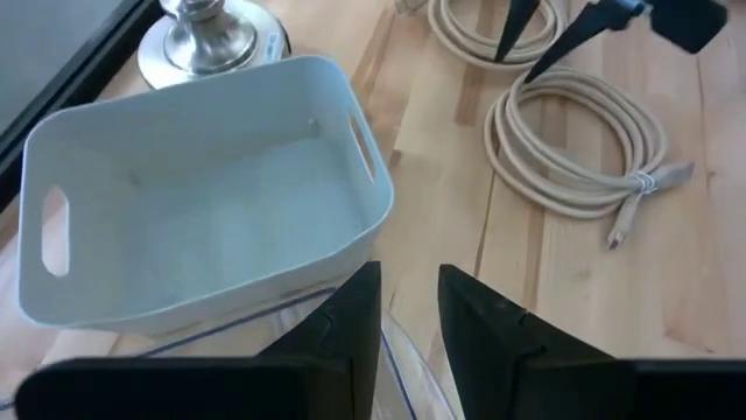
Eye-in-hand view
distance gripper fingertips→the white bin seen at (198, 200)?
Answer: Approximately 10.1 in.
